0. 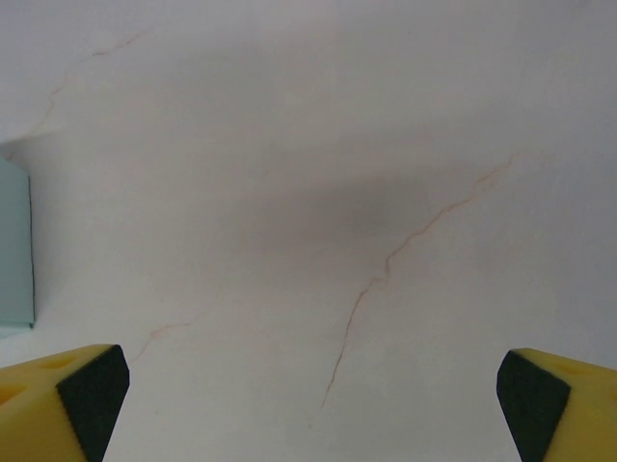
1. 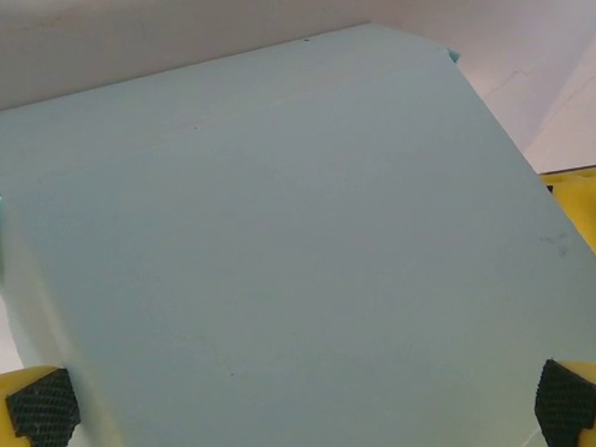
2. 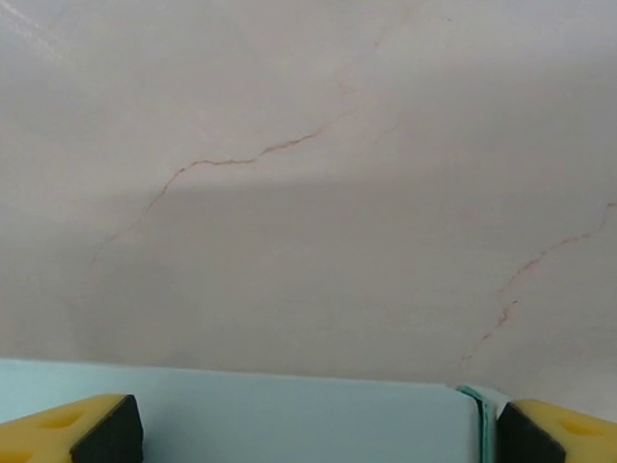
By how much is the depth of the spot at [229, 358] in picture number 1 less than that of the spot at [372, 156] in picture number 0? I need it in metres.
0.135

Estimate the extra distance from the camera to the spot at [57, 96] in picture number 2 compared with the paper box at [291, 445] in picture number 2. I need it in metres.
0.206

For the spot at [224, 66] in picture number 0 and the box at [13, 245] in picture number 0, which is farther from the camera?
spot at [224, 66] in picture number 0

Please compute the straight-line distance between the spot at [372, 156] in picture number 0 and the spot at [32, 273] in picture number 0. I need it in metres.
0.222

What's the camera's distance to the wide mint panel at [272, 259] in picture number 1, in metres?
0.111

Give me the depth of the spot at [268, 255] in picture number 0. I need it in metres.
0.223

